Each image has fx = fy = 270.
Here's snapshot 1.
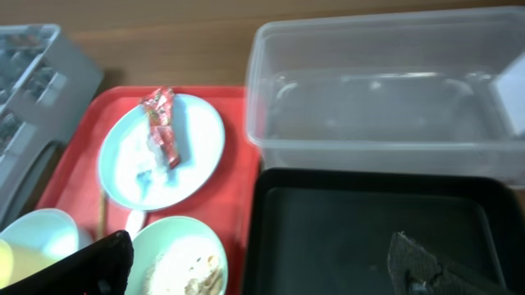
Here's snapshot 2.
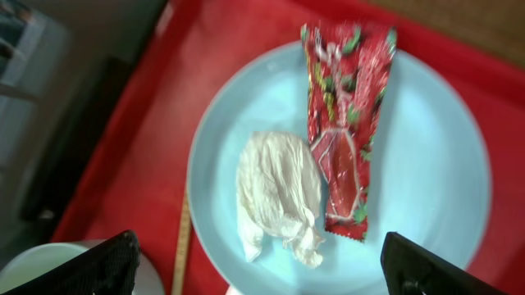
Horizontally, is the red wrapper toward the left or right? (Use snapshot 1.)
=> Left.
